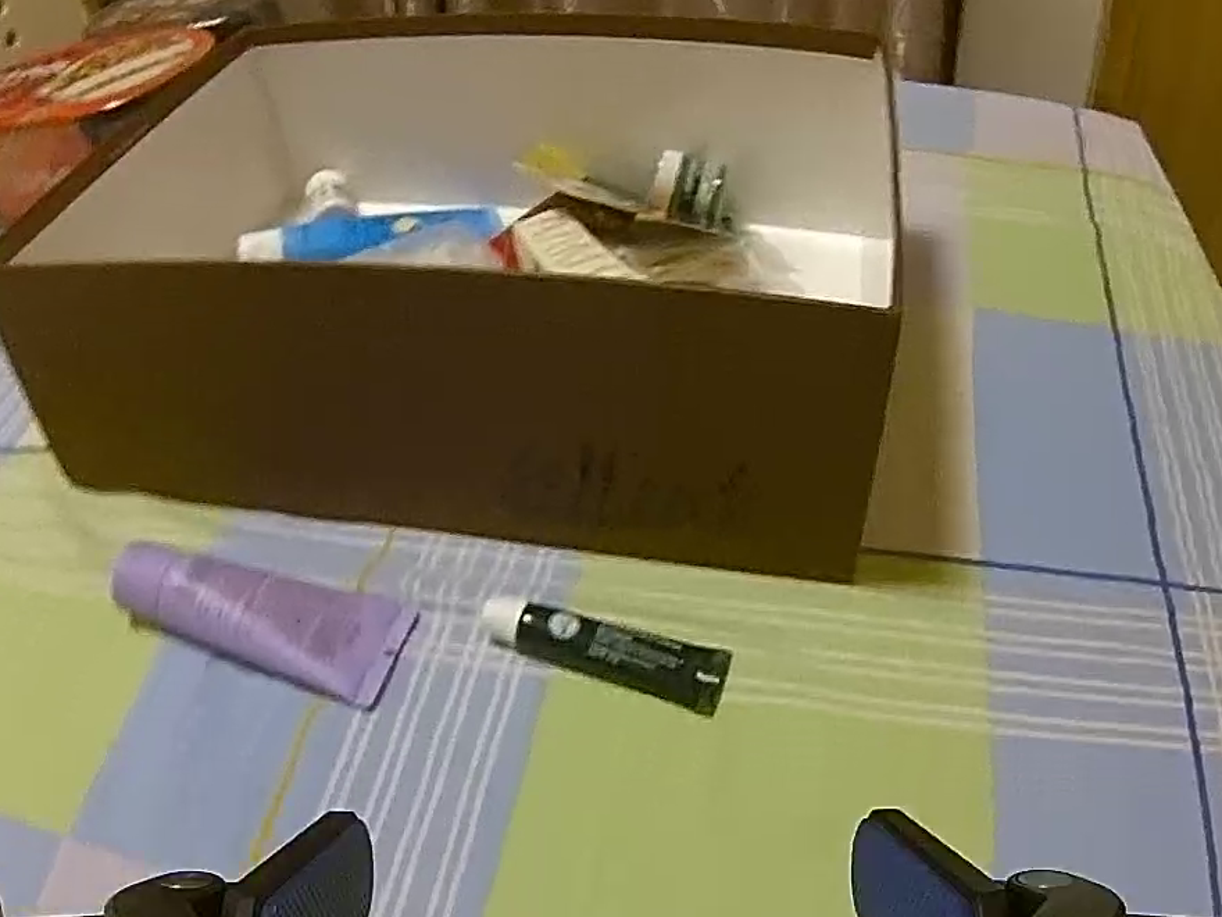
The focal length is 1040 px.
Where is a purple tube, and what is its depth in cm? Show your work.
Pixel: (331, 642)
Opposite edges: (240, 662), (273, 573)
Apparent size = √((273 − 240)² + (662 − 573)²) = 95 px
Actual size ≈ 3.3 cm
Distance = focal length × actual size ÷ apparent size = 1040 × 3.3 ÷ 95 = 36.1 cm
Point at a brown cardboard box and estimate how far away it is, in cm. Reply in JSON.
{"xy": [601, 416], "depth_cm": 32.9}
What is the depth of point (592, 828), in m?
0.306
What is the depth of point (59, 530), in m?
0.402
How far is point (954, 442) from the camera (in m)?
0.412
